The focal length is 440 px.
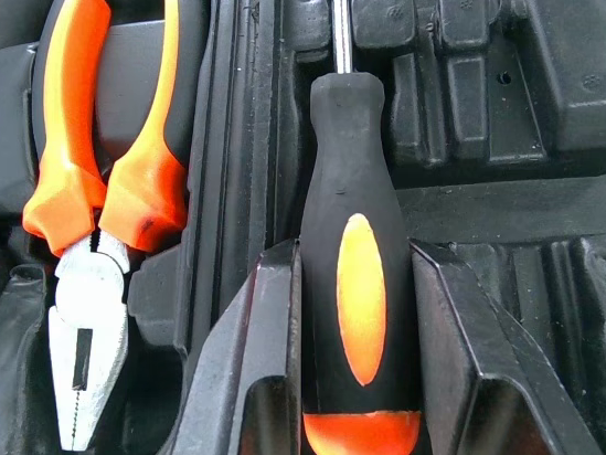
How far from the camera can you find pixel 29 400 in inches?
4.26

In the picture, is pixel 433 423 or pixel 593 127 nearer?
pixel 433 423

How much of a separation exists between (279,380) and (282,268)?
0.076ft

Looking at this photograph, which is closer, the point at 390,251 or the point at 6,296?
the point at 390,251

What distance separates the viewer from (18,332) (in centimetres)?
11.5

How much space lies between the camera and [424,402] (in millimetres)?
74

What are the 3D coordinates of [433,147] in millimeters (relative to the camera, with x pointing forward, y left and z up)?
(111, -33, 20)

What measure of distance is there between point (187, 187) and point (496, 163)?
0.078 m

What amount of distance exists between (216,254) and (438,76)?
7.3cm

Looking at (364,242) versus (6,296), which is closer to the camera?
(364,242)

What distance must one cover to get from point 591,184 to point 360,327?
0.080 meters

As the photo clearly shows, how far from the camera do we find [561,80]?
0.103 meters

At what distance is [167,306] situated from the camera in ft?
0.349

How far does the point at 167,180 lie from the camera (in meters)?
0.115

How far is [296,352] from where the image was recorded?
0.202ft

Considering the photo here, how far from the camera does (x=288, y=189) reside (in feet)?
0.361

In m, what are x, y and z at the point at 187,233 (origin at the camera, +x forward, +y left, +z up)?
(0.105, 0.028, -0.001)

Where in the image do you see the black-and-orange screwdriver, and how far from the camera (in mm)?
(358, 285), 76 mm
